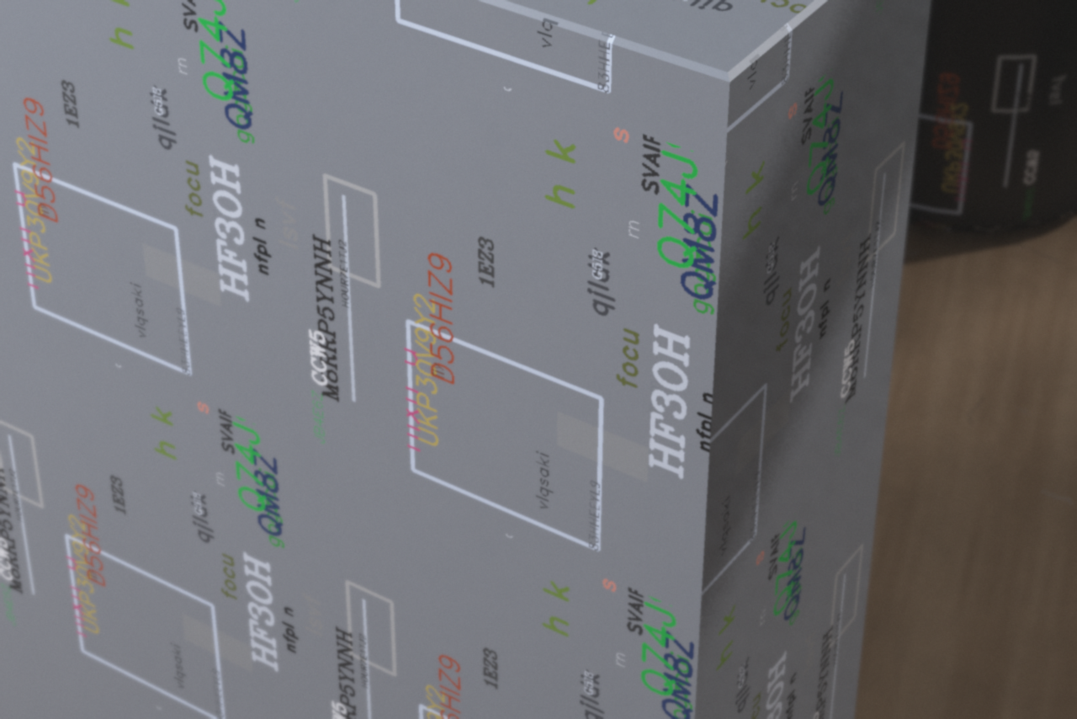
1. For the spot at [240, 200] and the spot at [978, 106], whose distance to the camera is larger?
The spot at [978, 106]
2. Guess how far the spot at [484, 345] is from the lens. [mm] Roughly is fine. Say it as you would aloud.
Three hundred seventy-one millimetres
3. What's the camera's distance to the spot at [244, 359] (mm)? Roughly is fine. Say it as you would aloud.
Four hundred five millimetres
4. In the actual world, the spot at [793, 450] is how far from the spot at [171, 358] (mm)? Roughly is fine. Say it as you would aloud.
One hundred five millimetres
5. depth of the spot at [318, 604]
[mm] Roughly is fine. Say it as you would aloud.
Four hundred twenty-seven millimetres
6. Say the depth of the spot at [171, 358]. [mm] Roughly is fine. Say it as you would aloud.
Four hundred fifteen millimetres
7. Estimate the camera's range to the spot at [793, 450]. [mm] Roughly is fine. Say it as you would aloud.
Three hundred eighty-four millimetres
